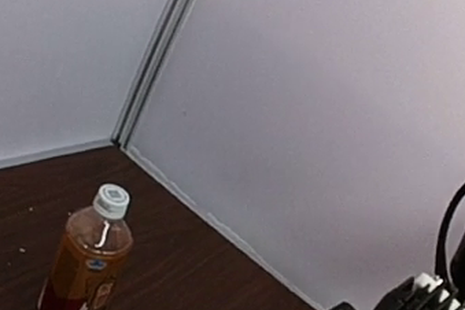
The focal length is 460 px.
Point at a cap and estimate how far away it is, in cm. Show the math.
Location: (111, 200)
Edge pixels: (105, 216), (119, 185)
Apparent span = sqrt((119 - 105)^2 + (216 - 185)^2) = 34 px
Real span ≈ 3.2 cm
Depth = focal length * real span / apparent span = 460 * 3.2 / 34 = 43.3 cm
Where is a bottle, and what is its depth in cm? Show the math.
Location: (96, 242)
Edge pixels: (59, 249), (118, 271)
Apparent span = sqrt((118 - 59)^2 + (271 - 249)^2) = 63 px
Real span ≈ 6.2 cm
Depth = focal length * real span / apparent span = 460 * 6.2 / 63 = 45.3 cm
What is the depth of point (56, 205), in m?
0.646
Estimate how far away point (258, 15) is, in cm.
74.1
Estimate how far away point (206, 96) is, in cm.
81.7
